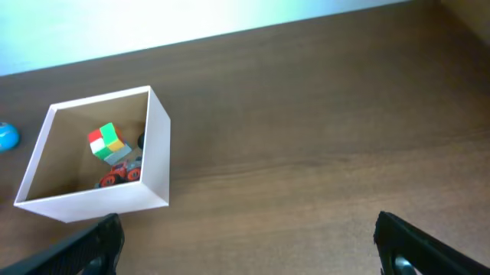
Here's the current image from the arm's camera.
**Question:** I want to know how far the multicoloured cube near (109, 147) is from the camera. In cm, please.
**Answer:** about 45.1 centimeters

**Question:** How big is the sideways gap from the hand to the multicoloured cube near (109, 147), and which way in cm?
**Answer:** 24.5 centimeters to the left

